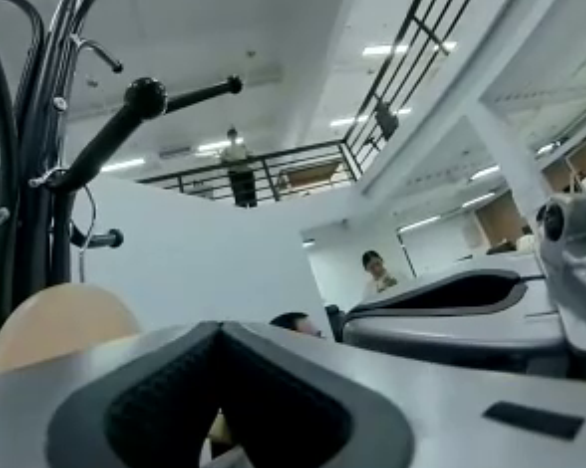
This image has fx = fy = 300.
### What depth does the camera see the black coat rack located at column 26, row 128 at in inches?
6.4 inches

### How far is the spot at column 76, row 18 beyond the spot at column 475, row 261 as seen from the camera in inches?
1.3 inches

### Determine whether the spot at column 451, row 321 or the spot at column 40, row 70 is closer to the camera.
The spot at column 451, row 321

### the depth at the spot at column 104, row 20 in inches?
123.1 inches

### I need to know which is nearer the camera, the spot at column 250, row 317 or the spot at column 40, row 116.
The spot at column 40, row 116

